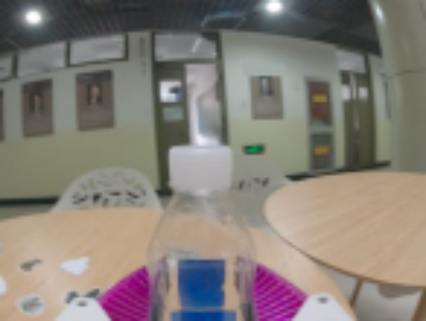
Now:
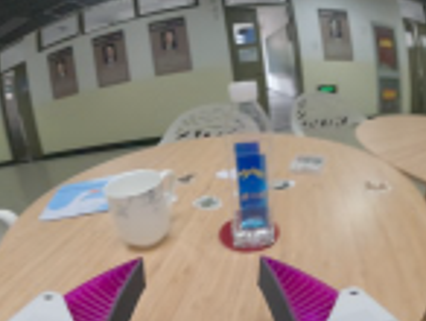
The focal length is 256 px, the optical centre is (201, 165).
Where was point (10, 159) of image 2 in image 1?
out of view
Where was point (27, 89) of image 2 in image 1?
out of view
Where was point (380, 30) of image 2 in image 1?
[314, 85]
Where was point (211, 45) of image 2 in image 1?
[136, 101]
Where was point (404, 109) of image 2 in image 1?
[336, 164]
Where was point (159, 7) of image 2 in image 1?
[89, 58]
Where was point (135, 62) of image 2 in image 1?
[60, 114]
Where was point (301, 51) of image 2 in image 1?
[229, 110]
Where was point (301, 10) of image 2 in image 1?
[232, 67]
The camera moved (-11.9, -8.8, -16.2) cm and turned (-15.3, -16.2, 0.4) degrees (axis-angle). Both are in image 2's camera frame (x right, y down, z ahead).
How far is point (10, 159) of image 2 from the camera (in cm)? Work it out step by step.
In image 1: out of view, so can't triangulate
Depth by eye ≈ 454.6 cm
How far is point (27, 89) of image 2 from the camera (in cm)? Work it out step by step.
In image 1: out of view, so can't triangulate
Depth by eye ≈ 395.9 cm
